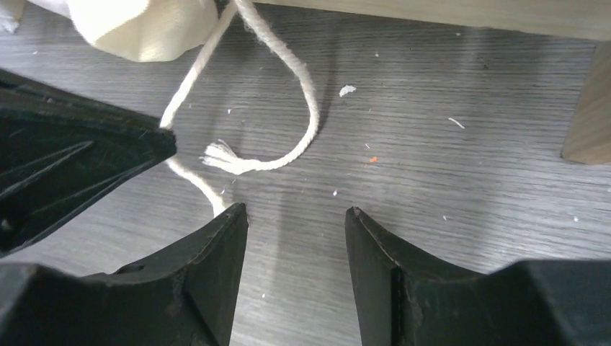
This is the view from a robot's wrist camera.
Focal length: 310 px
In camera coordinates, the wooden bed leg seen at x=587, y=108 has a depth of 137 millimeters.
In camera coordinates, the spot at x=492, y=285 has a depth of 41 millimeters.
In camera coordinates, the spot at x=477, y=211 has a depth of 159 millimeters.
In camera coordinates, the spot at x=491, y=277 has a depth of 41 millimeters.
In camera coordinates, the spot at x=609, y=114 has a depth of 117 millimeters.
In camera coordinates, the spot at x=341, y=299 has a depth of 177 millimeters.
